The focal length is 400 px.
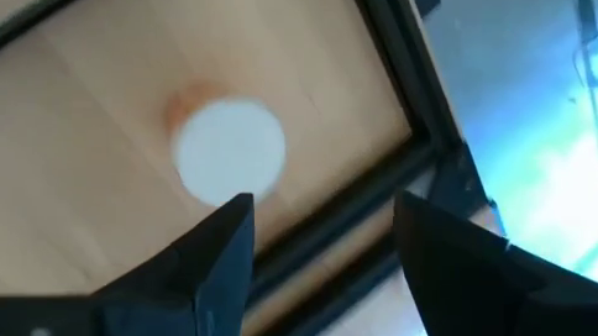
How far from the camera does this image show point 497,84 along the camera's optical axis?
1.507m

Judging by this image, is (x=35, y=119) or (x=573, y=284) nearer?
(x=573, y=284)

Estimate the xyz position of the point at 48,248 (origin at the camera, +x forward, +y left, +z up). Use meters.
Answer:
(0.207, 0.132, -0.043)

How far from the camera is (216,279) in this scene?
0.074 metres

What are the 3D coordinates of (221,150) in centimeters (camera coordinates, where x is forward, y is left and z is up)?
(15.3, 2.9, 0.7)

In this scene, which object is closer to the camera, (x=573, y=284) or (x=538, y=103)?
(x=573, y=284)

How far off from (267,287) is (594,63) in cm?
197.5

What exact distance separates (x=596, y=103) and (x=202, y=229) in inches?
84.73

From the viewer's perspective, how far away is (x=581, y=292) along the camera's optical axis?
6.3cm

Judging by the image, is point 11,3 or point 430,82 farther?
point 430,82

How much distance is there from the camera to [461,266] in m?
0.077

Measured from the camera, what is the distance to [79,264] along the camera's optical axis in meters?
0.217

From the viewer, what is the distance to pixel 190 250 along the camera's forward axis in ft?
0.244

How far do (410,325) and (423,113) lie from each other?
0.186 metres

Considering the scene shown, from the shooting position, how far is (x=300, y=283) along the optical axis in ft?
0.890

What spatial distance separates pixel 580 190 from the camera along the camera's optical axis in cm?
192.6

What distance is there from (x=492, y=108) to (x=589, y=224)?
1.006 meters
